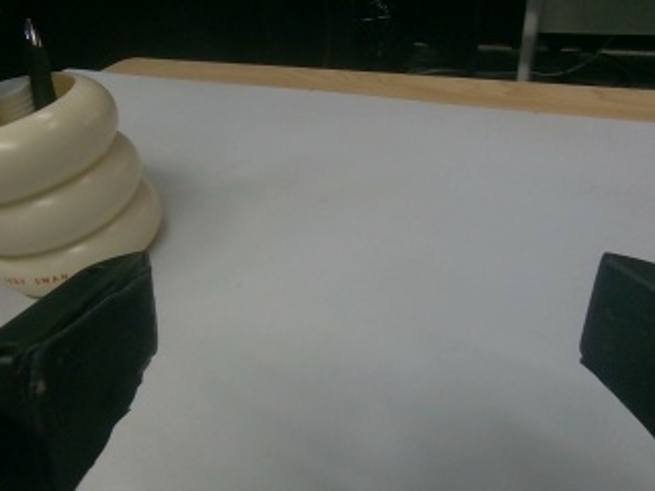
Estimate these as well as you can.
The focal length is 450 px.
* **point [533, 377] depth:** 17.9cm
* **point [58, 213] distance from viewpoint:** 21.7cm
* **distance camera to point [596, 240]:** 22.9cm
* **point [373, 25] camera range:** 170.3cm
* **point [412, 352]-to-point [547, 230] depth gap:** 4.4cm
